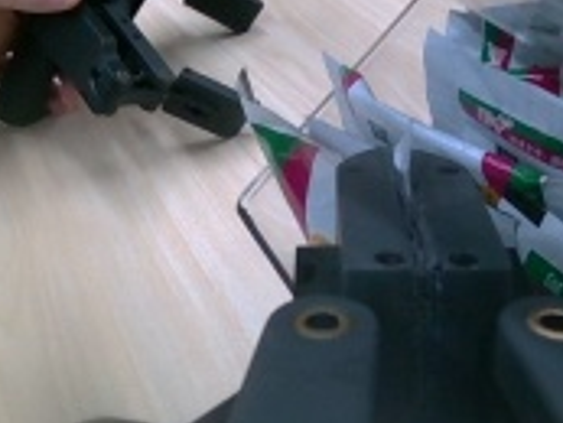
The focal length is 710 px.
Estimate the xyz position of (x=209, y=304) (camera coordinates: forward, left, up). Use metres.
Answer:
(0.274, 0.026, -0.035)

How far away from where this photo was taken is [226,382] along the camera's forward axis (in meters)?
0.249

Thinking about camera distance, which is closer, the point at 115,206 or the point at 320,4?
the point at 115,206

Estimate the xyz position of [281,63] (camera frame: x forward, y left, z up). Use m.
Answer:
(0.375, 0.000, 0.079)

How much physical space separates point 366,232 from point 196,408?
174 mm

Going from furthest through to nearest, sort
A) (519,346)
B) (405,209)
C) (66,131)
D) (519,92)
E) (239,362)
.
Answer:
(66,131) > (239,362) > (519,92) > (405,209) > (519,346)

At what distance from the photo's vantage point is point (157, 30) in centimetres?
43.0

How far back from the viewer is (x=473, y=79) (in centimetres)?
13.1

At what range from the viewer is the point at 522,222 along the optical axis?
0.431 ft

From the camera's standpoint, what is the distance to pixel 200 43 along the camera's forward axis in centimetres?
40.8

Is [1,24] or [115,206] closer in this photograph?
[115,206]

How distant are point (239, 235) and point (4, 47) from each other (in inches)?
6.80

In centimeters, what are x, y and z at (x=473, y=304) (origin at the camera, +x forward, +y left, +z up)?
(7.9, -2.2, -1.0)

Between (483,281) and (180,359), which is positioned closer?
(483,281)

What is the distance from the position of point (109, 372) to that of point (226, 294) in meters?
0.050

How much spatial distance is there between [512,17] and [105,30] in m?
0.205

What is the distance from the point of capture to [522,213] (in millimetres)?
131

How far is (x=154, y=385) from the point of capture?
25.6 centimetres

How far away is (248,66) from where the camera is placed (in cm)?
38.1

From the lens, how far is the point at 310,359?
6.7 cm

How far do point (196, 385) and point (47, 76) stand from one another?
0.199 metres

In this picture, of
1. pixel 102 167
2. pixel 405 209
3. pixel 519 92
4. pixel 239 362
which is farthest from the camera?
pixel 102 167

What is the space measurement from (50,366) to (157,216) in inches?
3.00
